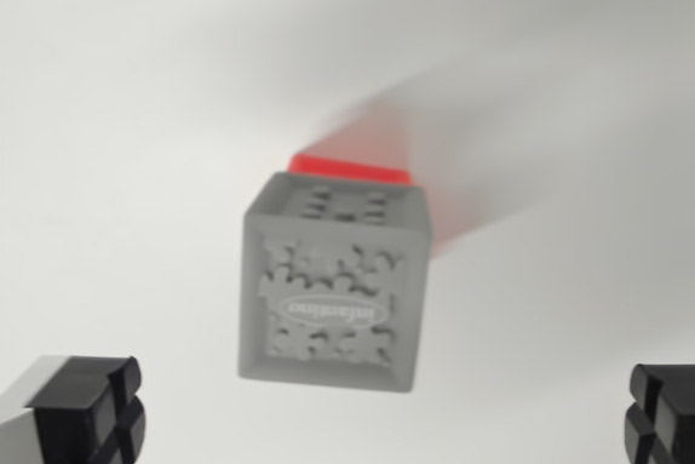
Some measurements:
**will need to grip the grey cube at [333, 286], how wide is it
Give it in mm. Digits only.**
55

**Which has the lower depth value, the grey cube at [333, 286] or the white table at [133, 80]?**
grey cube

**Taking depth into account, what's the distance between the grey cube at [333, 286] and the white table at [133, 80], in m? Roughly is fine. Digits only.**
0.15

